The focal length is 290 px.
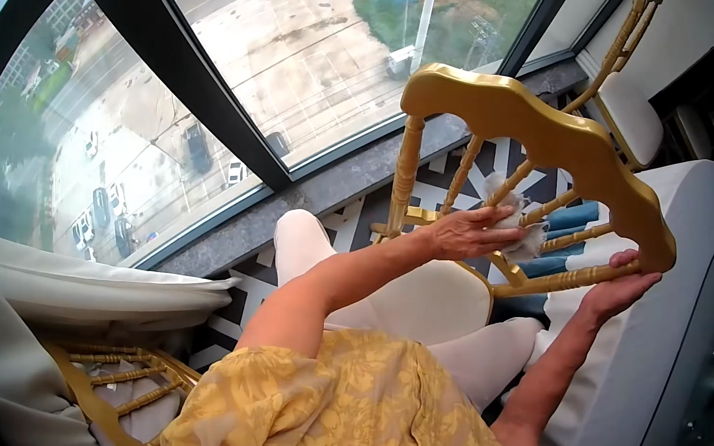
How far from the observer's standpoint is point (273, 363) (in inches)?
8.76

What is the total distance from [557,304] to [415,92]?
2.060ft

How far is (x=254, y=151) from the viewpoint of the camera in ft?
2.273

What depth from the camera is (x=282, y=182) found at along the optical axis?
94.2 centimetres

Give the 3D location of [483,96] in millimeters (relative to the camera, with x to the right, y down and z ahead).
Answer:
(127, -127, 257)

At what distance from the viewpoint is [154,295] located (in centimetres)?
63.5

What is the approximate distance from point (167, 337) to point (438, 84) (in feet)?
3.417

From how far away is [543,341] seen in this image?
57.3 centimetres

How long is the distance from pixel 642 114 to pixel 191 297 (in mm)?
1790

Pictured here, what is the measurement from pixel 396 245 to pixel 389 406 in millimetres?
246

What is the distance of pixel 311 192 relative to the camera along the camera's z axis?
1005 mm

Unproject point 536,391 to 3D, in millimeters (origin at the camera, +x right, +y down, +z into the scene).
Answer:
(250, 255, 318)

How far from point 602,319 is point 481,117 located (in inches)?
12.99

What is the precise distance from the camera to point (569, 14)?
3.283ft

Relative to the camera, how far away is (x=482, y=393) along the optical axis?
510 millimetres

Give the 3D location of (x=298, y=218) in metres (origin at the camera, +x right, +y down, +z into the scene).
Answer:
(-0.148, -0.010, 0.730)

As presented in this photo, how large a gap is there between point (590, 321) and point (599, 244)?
46.4 centimetres

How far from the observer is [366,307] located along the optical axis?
1.957 ft
